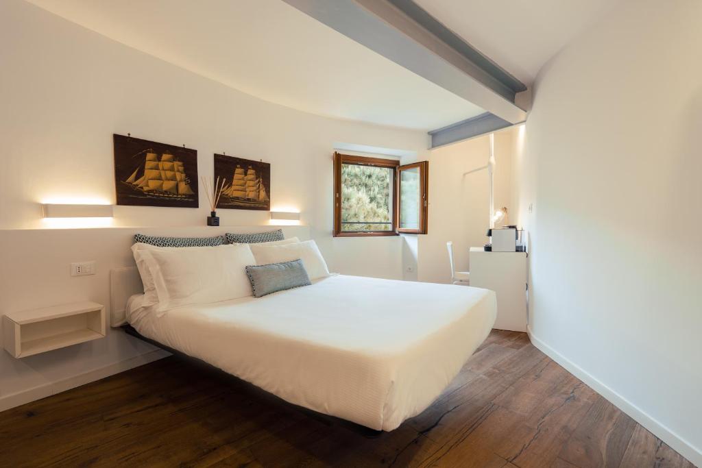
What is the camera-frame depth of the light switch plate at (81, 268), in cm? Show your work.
Edge pixels: (70, 269), (95, 267)
Actual size parallel to the image plane ≈ 18.0 cm
Size in the image = sqrt((95 - 70)^2 + (269 - 267)^2) = 25 px
Focal length ≈ 330 px
Distance = focal length * actual size / size in the image = 330 * 18.0 / 25 = 237.6 cm
